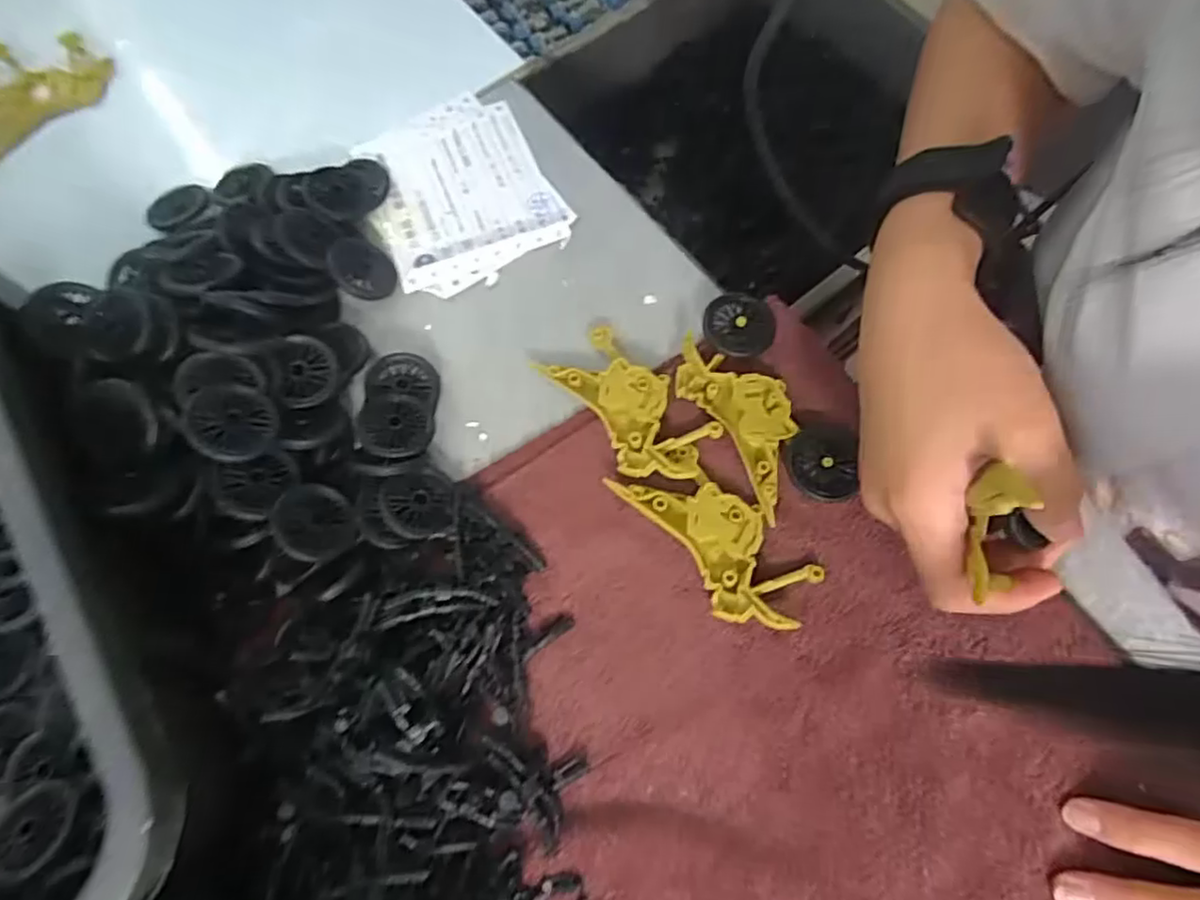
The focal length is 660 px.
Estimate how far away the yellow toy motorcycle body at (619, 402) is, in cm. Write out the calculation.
Edges: (538, 364), (723, 433)
Physical span ≈ 10.3 cm
Span in pixels = √((723 - 538)² + (433 - 364)²) = 197 px
Distance = focal length × physical span / span in pixels = 660 × 10.3 / 197 = 34.5 cm
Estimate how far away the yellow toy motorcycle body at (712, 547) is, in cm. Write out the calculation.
Edges: (612, 479), (779, 631)
Physical span ≈ 10.9 cm
Span in pixels = √((779 - 612)² + (631 - 479)²) = 226 px
Distance = focal length × physical span / span in pixels = 660 × 10.9 / 226 = 31.8 cm
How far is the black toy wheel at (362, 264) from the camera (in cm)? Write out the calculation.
Edges: (327, 268), (395, 268)
Physical span ≈ 3.9 cm
Span in pixels = 395 - 327 = 68 px
Distance = focal length × physical span / span in pixels = 660 × 3.9 / 68 = 37.9 cm
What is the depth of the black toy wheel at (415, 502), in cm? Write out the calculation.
Edges: (377, 504), (454, 504)
Physical span ≈ 3.8 cm
Span in pixels = 454 - 377 = 77 px
Distance = focal length × physical span / span in pixels = 660 × 3.8 / 77 = 32.6 cm
